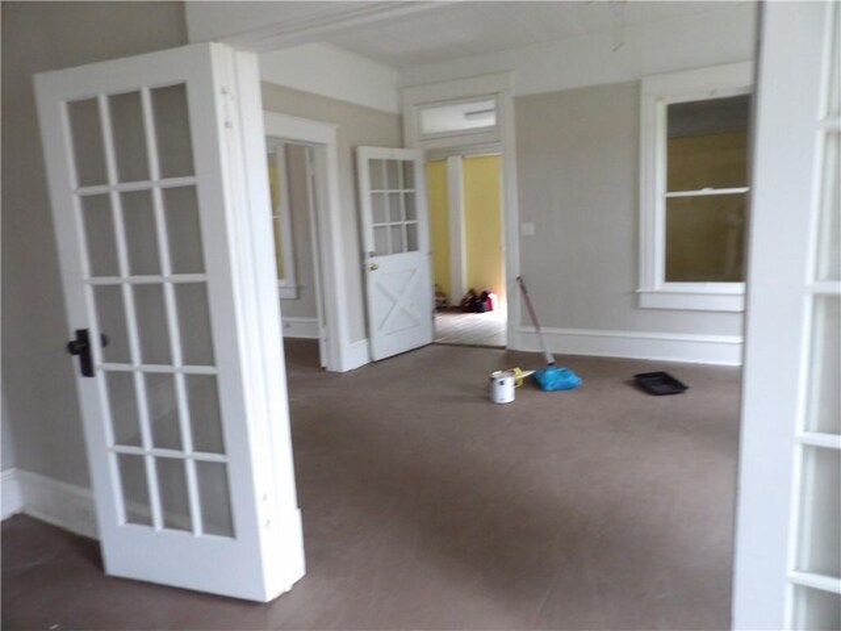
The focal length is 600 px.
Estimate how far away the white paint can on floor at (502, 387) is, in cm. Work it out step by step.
Edges: (502, 370), (502, 404)
Actual size ~ 24.6 cm
Apparent size = 404 - 370 = 34 px
Distance from the camera = focal length * actual size / apparent size = 600 * 24.6 / 34 = 434.1 cm
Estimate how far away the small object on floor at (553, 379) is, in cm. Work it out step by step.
Edges: (532, 379), (579, 376)
Actual size ~ 37.1 cm
Apparent size = sqrt((579 - 532)**2 + (379 - 376)**2) = 47 px
Distance from the camera = focal length * actual size / apparent size = 600 * 37.1 / 47 = 473.6 cm
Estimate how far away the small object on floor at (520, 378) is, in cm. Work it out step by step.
Edges: (509, 370), (535, 370)
Actual size ~ 20.5 cm
Apparent size = 535 - 509 = 26 px
Distance from the camera = focal length * actual size / apparent size = 600 * 20.5 / 26 = 473.1 cm
